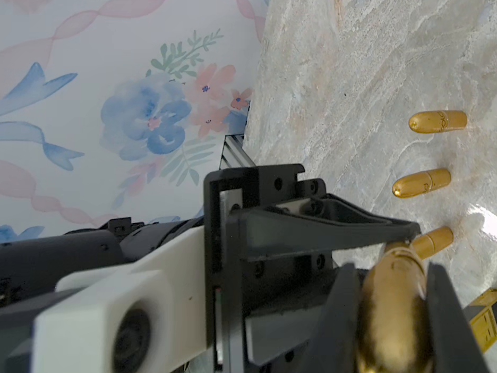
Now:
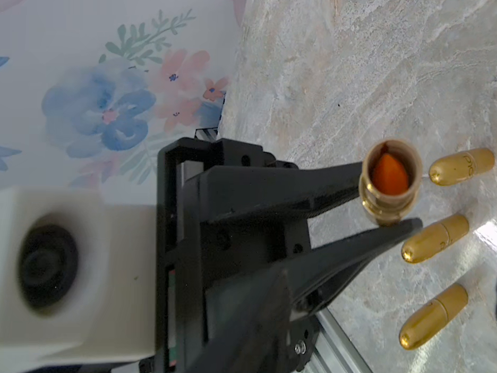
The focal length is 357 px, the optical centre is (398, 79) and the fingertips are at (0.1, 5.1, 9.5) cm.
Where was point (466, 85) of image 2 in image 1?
[442, 62]
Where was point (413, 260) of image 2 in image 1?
[402, 195]
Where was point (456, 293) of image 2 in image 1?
[443, 232]
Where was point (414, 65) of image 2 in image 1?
[402, 52]
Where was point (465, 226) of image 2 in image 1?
[448, 176]
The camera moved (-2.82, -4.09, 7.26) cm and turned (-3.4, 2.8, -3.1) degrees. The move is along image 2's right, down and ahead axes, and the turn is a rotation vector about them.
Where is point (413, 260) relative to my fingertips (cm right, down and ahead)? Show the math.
Same point in image 1: (402, 195)
Lens distortion: small
With the camera's turn undone = (402, 195) rotated by (3.4, -2.8, 3.1) degrees = (379, 172)
Parallax in y = 172 - 260 = -88 px
Pixels from centre = 172 - 79 = 93 px
Depth = (focal length * move down - pixels from centre * move ahead) / parallax = (357 * (-4.09) - 93 * 7.26) / (-88) = (-1460.13 - 675.18) / (-88) = -2135.31 / (-88) = 24.3 cm
Right of the camera ≈ 1.1 cm
Down from the camera ≈ 11.5 cm
Offset = (right, down, depth) - fingertips = (1.1, 11.5, 24.3) - (0.1, 5.1, 9.5) = (1.0, 6.4, 14.8) cm
Between the fingers? no
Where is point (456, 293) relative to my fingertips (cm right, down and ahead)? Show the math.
Same point in image 1: (443, 232)
Lens distortion: small
With the camera's turn undone = (443, 232) rotated by (3.4, -2.8, 3.1) degrees = (417, 209)
Parallax in y = 209 - 293 = -84 px
Pixels from centre = 209 - 79 = 130 px
Depth = (focal length * move down - pixels from centre * move ahead) / parallax = (357 * (-4.09) - 130 * 7.26) / (-84) = (-1460.13 - 943.8) / (-84) = -2403.93 / (-84) = 28.6 cm
Right of the camera ≈ 4.7 cm
Down from the camera ≈ 16.0 cm
Offset = (right, down, depth) - fingertips = (4.7, 16.0, 28.6) - (0.1, 5.1, 9.5) = (4.6, 10.9, 19.1) cm
Between the fingers? no
